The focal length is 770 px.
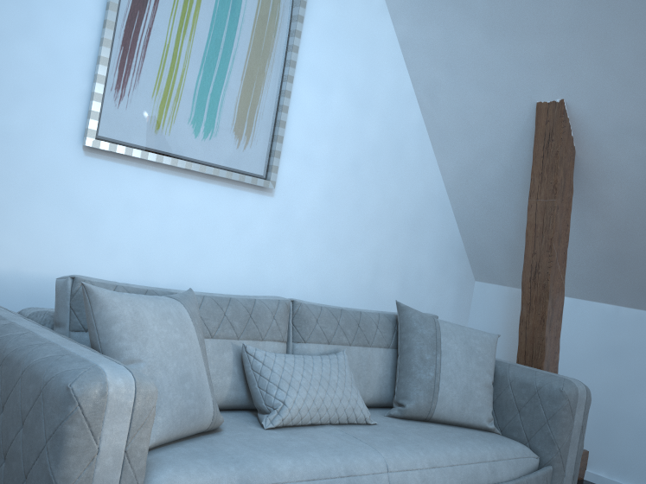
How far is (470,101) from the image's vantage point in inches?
159

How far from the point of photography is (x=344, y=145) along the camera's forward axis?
396 cm

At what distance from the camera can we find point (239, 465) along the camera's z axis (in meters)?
2.20

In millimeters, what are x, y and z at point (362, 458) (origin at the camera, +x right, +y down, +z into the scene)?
(131, 717, 2536)

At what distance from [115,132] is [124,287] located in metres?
0.81

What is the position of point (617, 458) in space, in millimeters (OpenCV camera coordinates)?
(1540, 1132, 4026)

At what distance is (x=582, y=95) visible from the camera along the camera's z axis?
3.56 m

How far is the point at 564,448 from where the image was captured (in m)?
3.21

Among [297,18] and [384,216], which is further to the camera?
[384,216]

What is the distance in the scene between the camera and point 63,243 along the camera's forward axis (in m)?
3.01

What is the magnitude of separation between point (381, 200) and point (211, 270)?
114 centimetres

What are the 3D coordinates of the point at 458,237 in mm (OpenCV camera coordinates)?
(824, -29, 4674)

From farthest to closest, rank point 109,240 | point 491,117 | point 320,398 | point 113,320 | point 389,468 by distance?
point 491,117
point 109,240
point 320,398
point 389,468
point 113,320

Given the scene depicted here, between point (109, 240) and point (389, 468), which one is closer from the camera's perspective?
point (389, 468)

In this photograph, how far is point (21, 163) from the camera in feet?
9.40

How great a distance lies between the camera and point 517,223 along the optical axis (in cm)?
430

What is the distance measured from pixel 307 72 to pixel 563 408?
1.94 meters

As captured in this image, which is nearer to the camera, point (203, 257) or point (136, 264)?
point (136, 264)

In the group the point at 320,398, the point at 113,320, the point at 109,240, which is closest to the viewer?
the point at 113,320

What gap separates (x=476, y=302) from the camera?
4805mm

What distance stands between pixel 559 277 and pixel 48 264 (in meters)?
2.37

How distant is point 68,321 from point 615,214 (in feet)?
8.79

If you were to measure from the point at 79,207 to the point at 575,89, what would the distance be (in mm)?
2273
